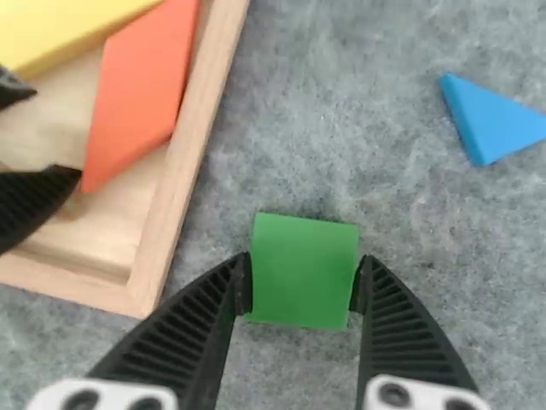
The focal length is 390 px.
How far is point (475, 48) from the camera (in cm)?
14.4
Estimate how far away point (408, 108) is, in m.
0.142
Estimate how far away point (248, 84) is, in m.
0.139
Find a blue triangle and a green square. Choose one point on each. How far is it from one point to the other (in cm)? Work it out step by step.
Blue triangle: pixel (495, 123), depth ≈ 13.6 cm
Green square: pixel (303, 248), depth ≈ 12.9 cm
Gap across the image ≈ 8.0 cm
Depth gap = 13.6 - 12.9 = 0.7 cm
Straight-line distance = √(gap across the image² + depth gap²) = √(8.0² + 0.7²) = 8.0 cm
